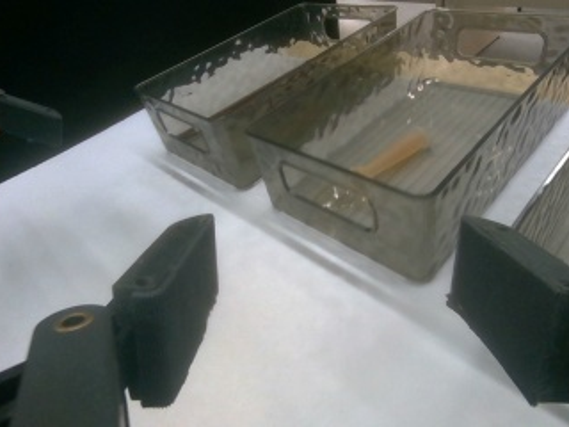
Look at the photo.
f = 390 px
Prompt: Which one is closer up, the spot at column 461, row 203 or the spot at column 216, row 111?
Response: spot at column 461, row 203

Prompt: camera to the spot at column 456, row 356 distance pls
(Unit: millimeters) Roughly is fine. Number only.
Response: 207

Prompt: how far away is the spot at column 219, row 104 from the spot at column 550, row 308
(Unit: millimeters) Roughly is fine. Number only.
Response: 459

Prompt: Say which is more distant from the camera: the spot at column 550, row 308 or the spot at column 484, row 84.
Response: spot at column 484, row 84

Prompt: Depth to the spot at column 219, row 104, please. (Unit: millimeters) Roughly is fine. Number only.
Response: 480

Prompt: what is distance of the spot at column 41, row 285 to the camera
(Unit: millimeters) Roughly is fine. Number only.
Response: 328

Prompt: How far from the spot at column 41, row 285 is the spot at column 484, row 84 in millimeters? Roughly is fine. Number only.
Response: 460

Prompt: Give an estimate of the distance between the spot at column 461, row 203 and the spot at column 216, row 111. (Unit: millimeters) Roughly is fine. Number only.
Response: 338

